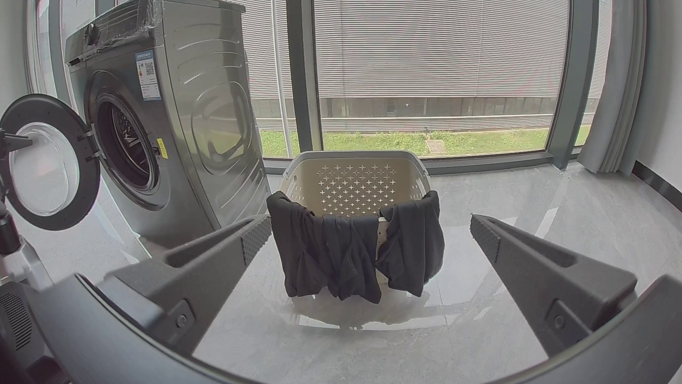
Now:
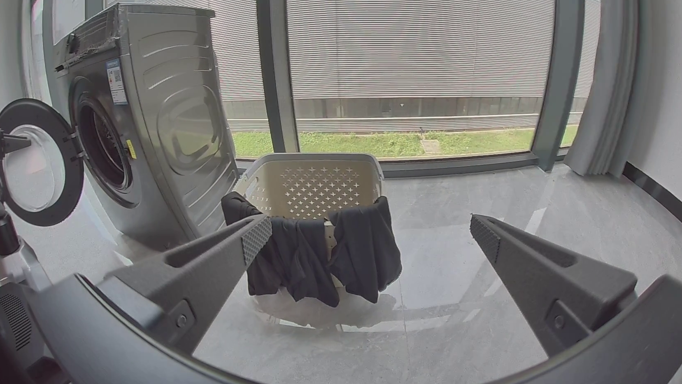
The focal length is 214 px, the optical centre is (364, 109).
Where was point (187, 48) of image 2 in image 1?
[220, 43]
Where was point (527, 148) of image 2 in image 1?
[538, 147]
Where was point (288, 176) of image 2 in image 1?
[324, 174]
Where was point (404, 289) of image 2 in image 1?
[441, 283]
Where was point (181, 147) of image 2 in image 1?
[214, 146]
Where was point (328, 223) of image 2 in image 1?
[382, 219]
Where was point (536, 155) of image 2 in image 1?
[551, 154]
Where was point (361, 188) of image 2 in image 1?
[397, 185]
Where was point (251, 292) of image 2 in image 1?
[291, 293]
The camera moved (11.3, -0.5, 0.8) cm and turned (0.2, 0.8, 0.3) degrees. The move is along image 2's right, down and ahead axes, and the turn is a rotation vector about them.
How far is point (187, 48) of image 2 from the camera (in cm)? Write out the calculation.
Same point in image 1: (220, 43)
Lens distortion: too large to triangulate
Depth by eye ≈ 54.5 cm
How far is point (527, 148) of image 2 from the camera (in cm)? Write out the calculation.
Same point in image 1: (538, 147)
Lens distortion: too large to triangulate
Depth by eye ≈ 115.9 cm
